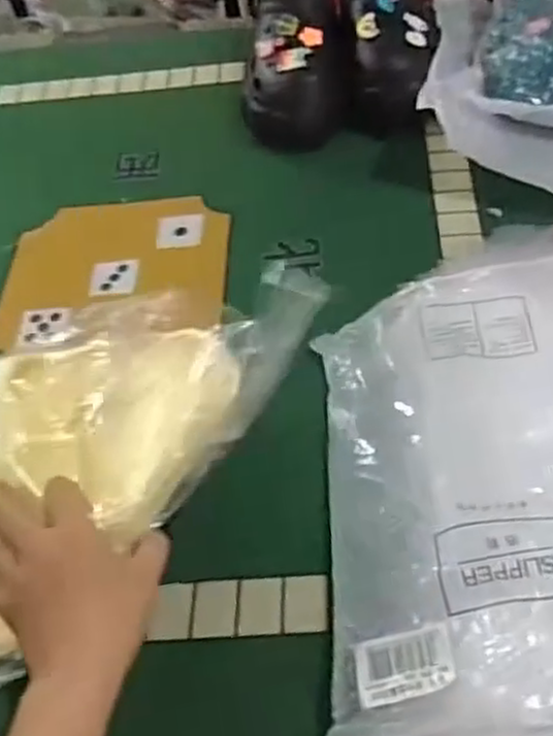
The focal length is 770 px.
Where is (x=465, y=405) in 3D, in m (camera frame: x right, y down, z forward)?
(0.130, 0.026, 0.517)

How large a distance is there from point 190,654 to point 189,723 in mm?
44

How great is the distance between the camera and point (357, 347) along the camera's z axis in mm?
590

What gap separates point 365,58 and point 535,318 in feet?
1.196

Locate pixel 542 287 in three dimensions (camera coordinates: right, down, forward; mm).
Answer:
(195, -59, 550)

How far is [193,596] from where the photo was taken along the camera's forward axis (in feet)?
1.734

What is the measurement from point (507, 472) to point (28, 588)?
29.4 cm

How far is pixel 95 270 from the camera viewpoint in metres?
0.742

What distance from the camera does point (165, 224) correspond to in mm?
762

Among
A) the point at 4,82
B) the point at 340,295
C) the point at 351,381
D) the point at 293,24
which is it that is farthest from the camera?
the point at 4,82

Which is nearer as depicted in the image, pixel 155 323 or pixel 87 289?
pixel 155 323

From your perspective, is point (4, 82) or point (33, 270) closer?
point (33, 270)

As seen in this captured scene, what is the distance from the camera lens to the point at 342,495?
0.531 m

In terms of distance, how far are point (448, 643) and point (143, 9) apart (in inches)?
47.61

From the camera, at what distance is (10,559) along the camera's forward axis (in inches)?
18.01

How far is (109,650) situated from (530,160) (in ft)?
1.909

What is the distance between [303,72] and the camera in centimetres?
77.7

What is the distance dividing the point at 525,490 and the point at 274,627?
187mm

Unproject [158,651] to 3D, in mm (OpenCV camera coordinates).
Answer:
(-76, 186, 507)

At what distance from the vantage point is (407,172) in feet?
2.426

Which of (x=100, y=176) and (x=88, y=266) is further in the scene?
(x=100, y=176)

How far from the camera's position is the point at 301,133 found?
78.8cm

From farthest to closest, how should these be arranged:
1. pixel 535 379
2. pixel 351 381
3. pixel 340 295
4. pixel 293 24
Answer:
pixel 293 24 → pixel 340 295 → pixel 351 381 → pixel 535 379
